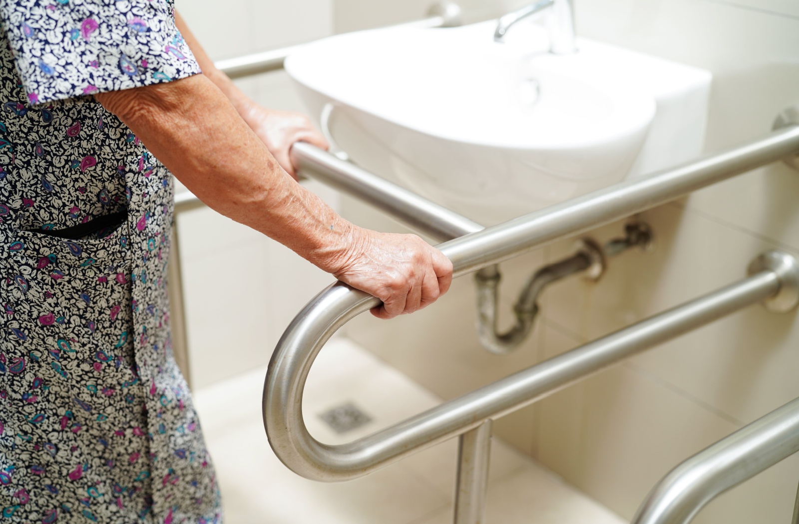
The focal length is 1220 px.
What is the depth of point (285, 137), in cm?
124.5
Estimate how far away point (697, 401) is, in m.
1.471
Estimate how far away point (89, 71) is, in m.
0.845
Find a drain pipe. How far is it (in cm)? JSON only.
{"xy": [540, 283], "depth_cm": 151.4}
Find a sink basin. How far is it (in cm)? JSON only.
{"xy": [499, 114], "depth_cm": 141.7}
